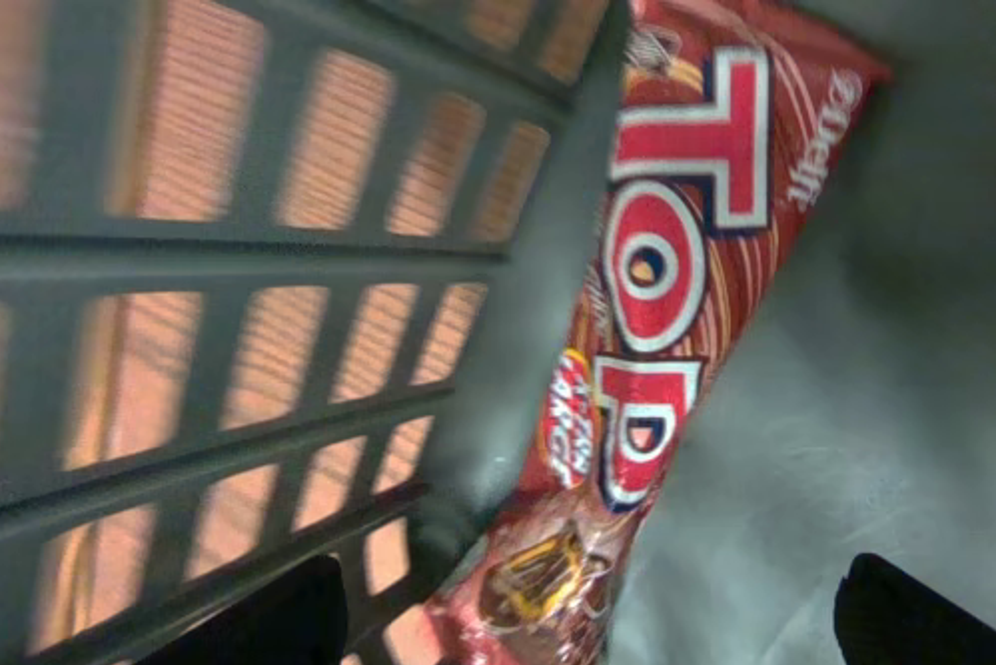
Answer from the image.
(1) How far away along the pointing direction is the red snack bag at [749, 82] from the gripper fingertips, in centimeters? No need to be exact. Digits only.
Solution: 6
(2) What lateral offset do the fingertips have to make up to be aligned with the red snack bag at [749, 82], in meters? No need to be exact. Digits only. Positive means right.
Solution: +0.03
